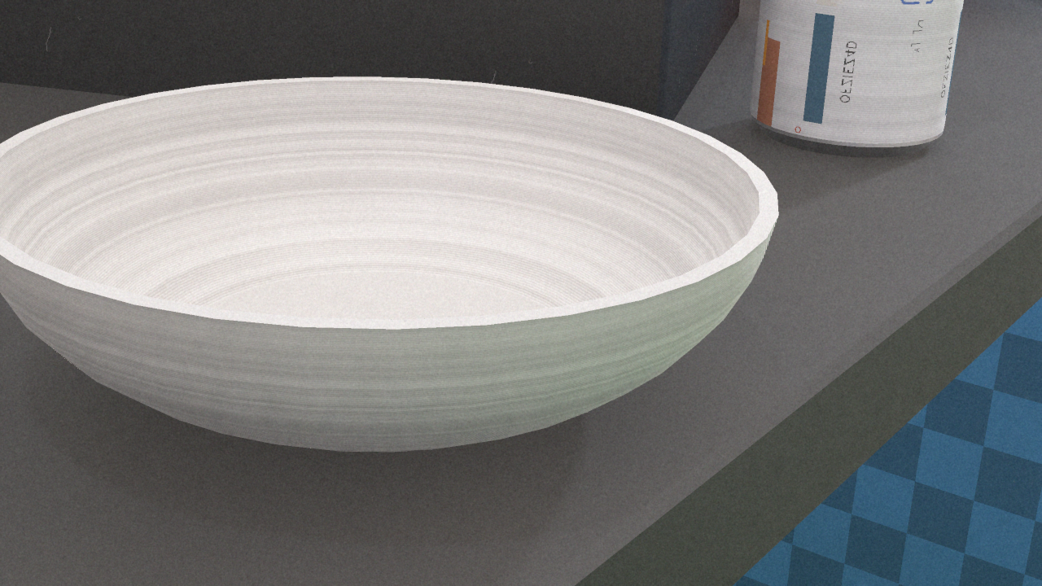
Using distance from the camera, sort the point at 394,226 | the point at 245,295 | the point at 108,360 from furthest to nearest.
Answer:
the point at 394,226
the point at 245,295
the point at 108,360

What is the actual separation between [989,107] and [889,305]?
0.584ft

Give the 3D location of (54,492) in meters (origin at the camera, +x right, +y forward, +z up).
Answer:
(-0.067, 0.210, -0.029)

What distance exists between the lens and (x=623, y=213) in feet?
0.92

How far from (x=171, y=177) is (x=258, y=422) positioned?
0.320 feet

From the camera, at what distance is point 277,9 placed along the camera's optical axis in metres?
0.40

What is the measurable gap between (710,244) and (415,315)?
0.180 feet

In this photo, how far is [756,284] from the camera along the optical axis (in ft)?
0.98

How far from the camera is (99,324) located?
191mm

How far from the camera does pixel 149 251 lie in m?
0.27

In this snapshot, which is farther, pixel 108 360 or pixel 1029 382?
pixel 1029 382

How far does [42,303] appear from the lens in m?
0.20

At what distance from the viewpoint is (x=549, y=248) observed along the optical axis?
0.930 ft

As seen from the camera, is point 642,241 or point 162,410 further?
point 642,241

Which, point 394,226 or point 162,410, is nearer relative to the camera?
point 162,410

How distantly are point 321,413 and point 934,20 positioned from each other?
24.1 cm

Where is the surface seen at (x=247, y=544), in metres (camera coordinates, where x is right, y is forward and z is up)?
(-0.037, 0.200, -0.034)

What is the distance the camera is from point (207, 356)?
0.610ft

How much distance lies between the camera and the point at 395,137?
0.983 ft

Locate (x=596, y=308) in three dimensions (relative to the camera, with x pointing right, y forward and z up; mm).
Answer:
(10, 190, -2)

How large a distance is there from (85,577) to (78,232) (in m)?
0.08

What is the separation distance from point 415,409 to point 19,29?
0.903 feet

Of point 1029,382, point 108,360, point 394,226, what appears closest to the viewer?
point 108,360
